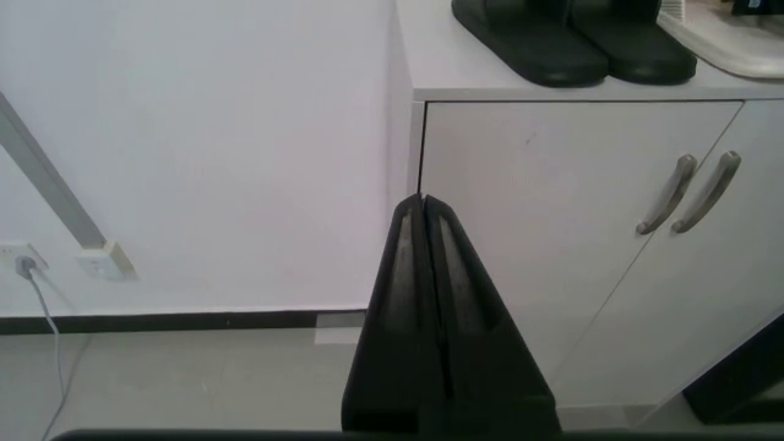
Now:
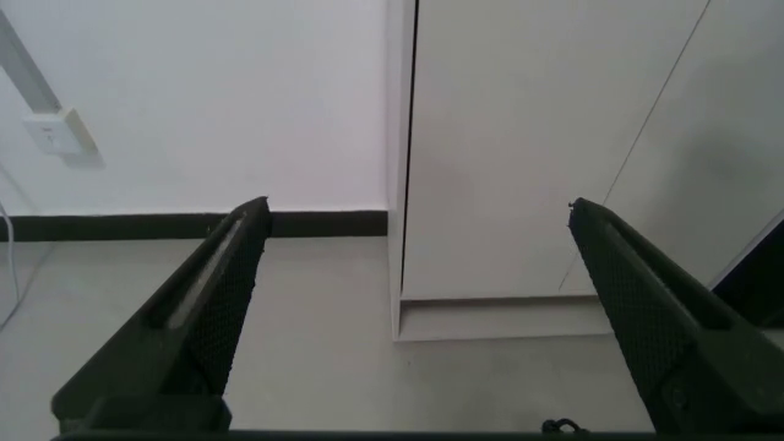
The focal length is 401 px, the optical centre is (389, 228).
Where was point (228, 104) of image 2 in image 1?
[252, 241]
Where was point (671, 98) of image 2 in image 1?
[613, 319]
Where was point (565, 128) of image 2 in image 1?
[531, 336]
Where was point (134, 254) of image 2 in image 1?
[163, 345]
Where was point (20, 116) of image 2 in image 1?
[70, 250]
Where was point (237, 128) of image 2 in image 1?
[258, 256]
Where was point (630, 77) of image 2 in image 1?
[581, 312]
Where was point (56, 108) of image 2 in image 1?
[102, 243]
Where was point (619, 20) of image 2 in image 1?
[571, 288]
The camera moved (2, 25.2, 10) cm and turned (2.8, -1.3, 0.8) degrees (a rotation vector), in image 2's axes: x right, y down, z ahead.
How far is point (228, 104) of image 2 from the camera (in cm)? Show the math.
Same point in image 1: (252, 241)
Lens distortion: small
Without the rotation = (252, 241) rotated by (-2.8, 1.3, -0.8) degrees = (262, 262)
Shift in y = 262 - 104 = 158 px
Pixels from centre = 262 - 228 = 34 px
Depth = (focal length · move down - pixels from centre · move ahead) / shift = (401 · 25.2 - 34 · 10) / 158 = (10105.2 - 340) / 158 = 9765.2 / 158 = 61.8 cm
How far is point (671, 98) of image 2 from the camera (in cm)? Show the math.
Same point in image 1: (613, 319)
Lens distortion: small
Without the rotation = (613, 319) rotated by (-2.8, 1.3, -0.8) degrees = (629, 338)
Shift in y = 338 - 98 = 240 px
Pixels from centre = 338 - 228 = 110 px
Depth = (focal length · move down - pixels from centre · move ahead) / shift = (401 · 25.2 - 110 · 10) / 240 = (10105.2 - 1100) / 240 = 9005.2 / 240 = 37.5 cm
